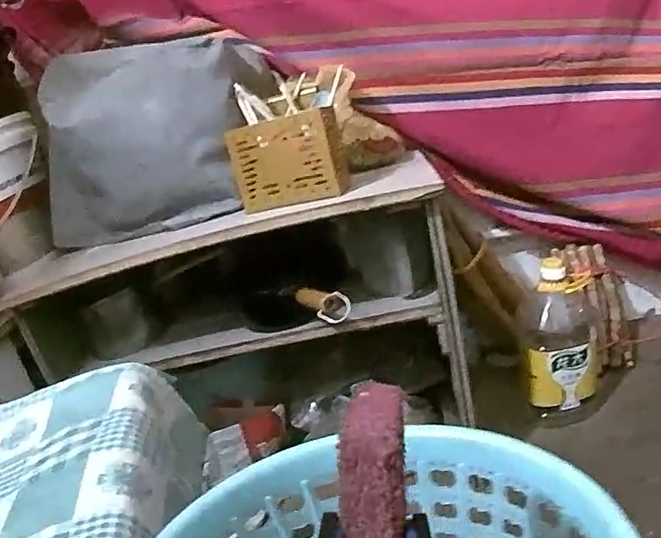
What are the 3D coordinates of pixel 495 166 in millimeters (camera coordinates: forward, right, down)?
(1061, 331, -221)

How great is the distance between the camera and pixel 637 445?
87.7 cm

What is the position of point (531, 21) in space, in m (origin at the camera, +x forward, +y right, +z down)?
(0.959, 0.384, -0.520)

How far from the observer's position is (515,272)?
1173mm

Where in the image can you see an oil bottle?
(561,346)

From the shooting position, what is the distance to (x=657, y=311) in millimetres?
1245

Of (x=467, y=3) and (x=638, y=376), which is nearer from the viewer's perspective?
(x=467, y=3)

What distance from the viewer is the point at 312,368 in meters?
1.059

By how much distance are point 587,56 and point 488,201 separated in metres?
0.391

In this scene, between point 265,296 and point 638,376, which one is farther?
point 638,376

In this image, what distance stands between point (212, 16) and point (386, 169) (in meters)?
0.510

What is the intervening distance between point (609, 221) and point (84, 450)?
1.116 meters

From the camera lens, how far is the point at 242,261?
1.088 meters

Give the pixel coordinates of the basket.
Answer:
[587,512]

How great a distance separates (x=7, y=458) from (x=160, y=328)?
1.851 feet

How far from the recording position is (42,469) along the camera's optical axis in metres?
0.393

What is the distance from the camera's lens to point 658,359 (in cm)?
112.3

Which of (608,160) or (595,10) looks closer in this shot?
(595,10)

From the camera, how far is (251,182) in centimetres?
79.4
